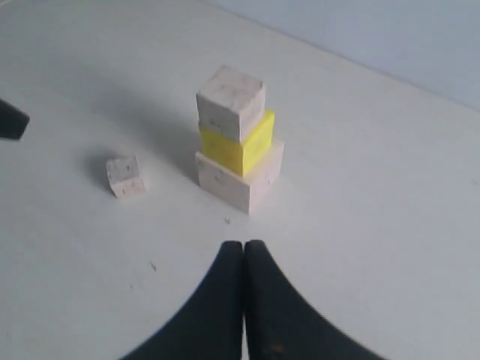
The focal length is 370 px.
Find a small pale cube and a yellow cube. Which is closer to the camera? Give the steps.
Small pale cube: pixel (244, 193), depth ~ 44.8 cm
Yellow cube: pixel (234, 155), depth ~ 40.3 cm
Depths: 40.3 < 44.8
Closer to the camera: yellow cube
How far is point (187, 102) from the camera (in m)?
0.610
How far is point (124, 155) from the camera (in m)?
0.549
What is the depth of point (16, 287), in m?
0.440
